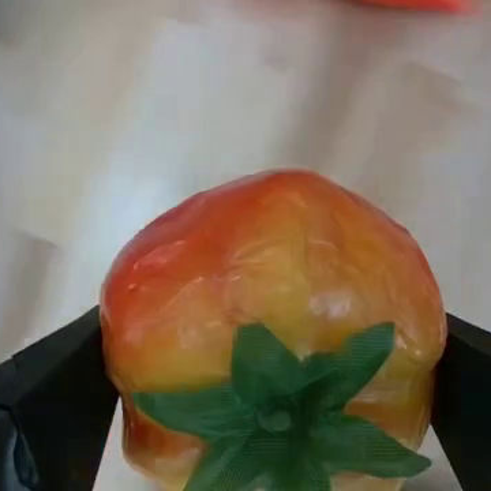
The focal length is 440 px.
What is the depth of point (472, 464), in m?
0.080
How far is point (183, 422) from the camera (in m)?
0.074
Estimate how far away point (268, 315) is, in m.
0.070
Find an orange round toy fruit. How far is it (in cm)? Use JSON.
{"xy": [273, 253], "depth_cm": 7.0}
